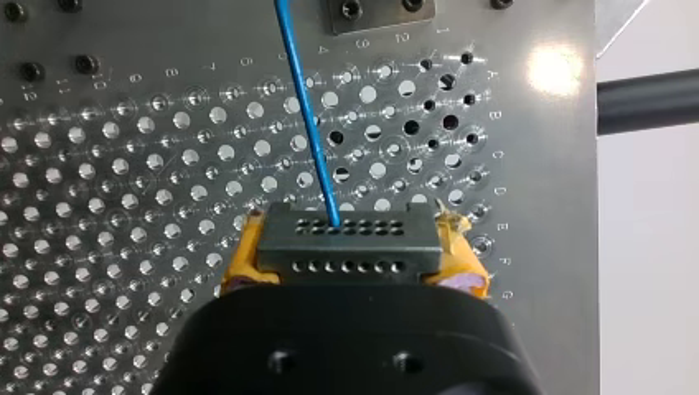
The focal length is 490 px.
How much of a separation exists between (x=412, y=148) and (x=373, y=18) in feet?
0.223

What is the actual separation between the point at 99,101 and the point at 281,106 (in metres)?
0.098

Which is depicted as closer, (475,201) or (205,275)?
(475,201)

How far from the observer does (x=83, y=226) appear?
28.6cm

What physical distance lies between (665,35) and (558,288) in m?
0.153

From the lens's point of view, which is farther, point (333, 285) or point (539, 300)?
point (539, 300)

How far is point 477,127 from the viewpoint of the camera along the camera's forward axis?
0.838ft

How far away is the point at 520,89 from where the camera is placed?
24.9cm

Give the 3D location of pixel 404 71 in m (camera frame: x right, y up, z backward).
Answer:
(0.029, 0.067, -0.251)

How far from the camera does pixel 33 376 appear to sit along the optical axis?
0.313 meters

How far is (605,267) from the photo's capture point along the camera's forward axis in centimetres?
30.7

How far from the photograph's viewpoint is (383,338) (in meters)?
0.077

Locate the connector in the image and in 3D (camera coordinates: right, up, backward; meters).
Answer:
[347,242], at (0.000, -0.009, -0.114)

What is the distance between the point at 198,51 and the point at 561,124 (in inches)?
7.45

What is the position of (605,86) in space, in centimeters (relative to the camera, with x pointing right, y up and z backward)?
(14.4, 6.6, -27.8)

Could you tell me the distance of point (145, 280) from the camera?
0.291 m

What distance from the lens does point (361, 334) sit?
78mm

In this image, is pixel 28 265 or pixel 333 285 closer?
pixel 333 285
